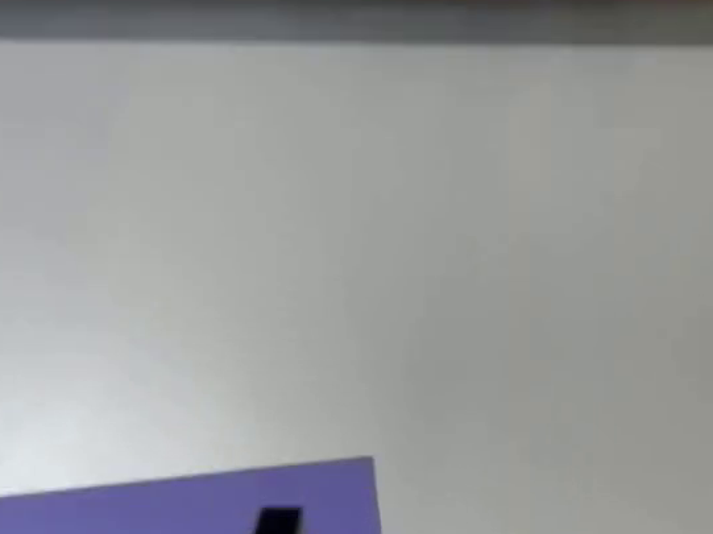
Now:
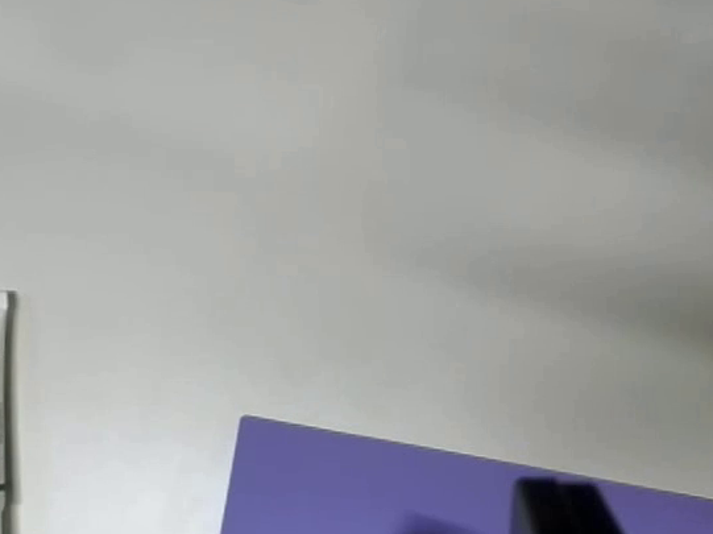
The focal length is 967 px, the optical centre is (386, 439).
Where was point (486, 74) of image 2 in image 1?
out of view
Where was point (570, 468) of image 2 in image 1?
[163, 474]
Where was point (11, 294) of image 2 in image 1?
out of view
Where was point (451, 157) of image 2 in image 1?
out of view
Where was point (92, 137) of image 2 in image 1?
out of view
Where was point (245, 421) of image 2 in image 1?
out of view
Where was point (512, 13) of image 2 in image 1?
out of view
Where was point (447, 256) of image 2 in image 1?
out of view
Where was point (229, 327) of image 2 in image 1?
out of view
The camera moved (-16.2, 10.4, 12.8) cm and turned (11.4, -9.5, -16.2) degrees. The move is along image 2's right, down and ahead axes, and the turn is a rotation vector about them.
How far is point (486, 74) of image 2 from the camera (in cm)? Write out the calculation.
Same point in image 1: out of view, so can't triangulate
Estimated depth ≈ 50.8 cm
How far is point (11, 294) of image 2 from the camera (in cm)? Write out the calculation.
Same point in image 1: out of view, so can't triangulate
Estimated depth ≈ 53.2 cm
